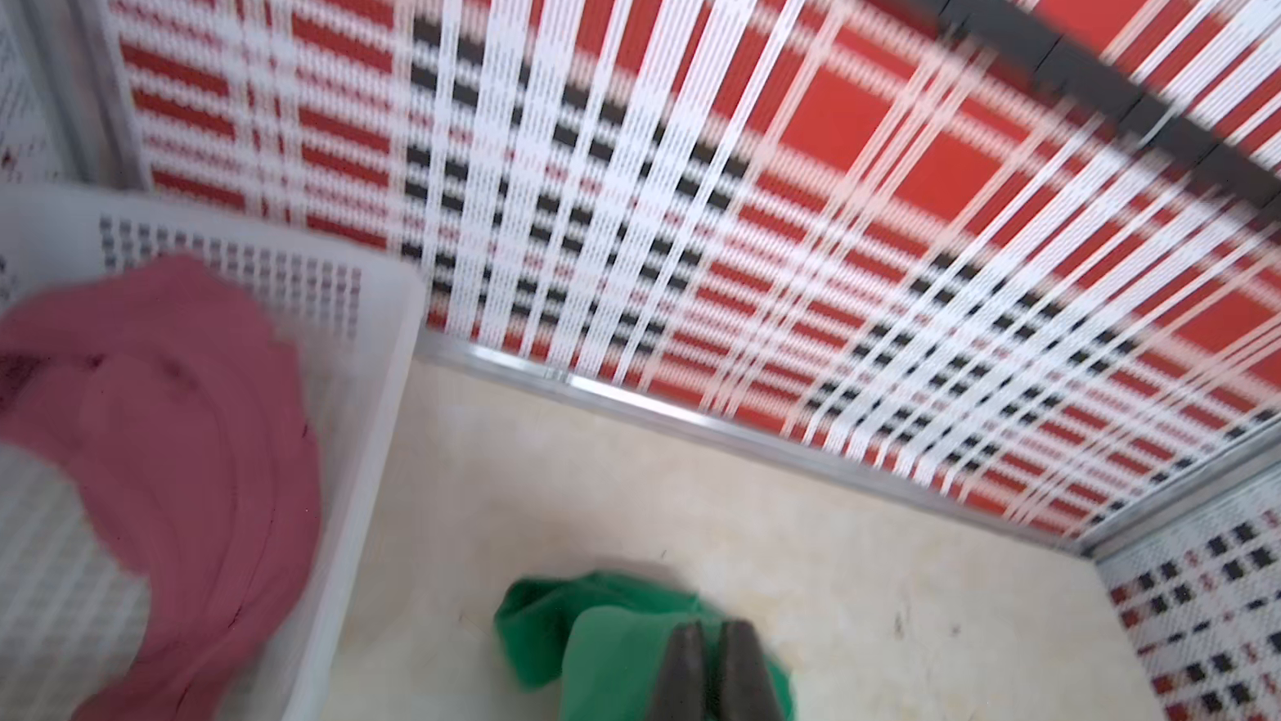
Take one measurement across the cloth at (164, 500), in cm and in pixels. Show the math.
True size: about 27.3 cm
Edges: (88, 284), (229, 683)
Size in the image = sqrt((229 - 88)^2 + (683 - 284)^2) = 423 px
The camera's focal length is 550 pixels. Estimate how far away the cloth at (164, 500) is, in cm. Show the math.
Depth = focal length * true size / size in the image = 550 * 27.3 / 423 = 35.5 cm
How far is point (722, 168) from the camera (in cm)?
47.8
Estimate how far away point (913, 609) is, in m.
0.595
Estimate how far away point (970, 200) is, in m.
0.494
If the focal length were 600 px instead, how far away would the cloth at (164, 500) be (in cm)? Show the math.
Depth = focal length * true size / size in the image = 600 * 27.3 / 423 = 38.7 cm
